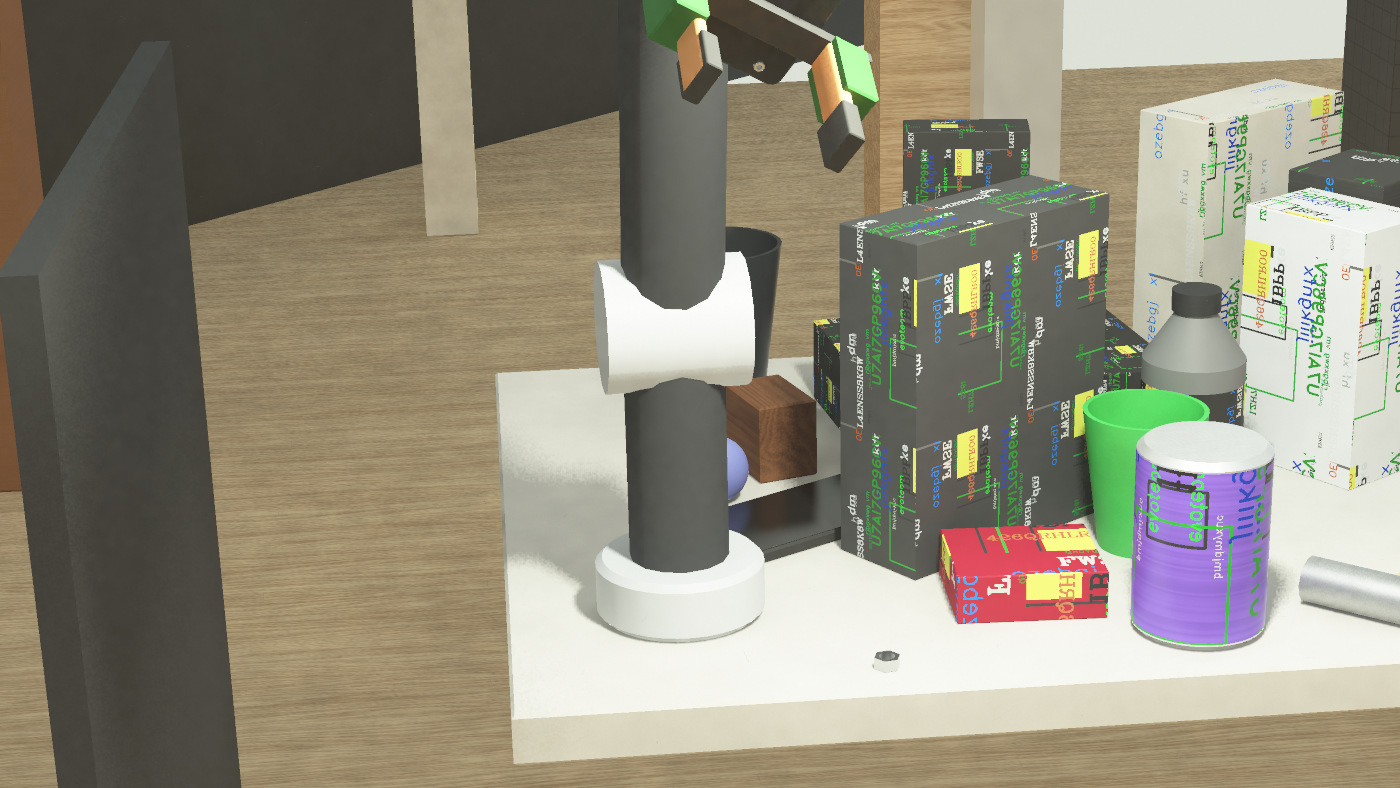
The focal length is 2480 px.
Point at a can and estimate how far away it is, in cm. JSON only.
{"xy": [1201, 534], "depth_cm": 133.2}
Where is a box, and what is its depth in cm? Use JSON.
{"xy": [1023, 573], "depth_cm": 139.1}
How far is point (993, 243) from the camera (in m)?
1.43
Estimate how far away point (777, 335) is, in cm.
419.4
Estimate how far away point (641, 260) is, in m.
1.32
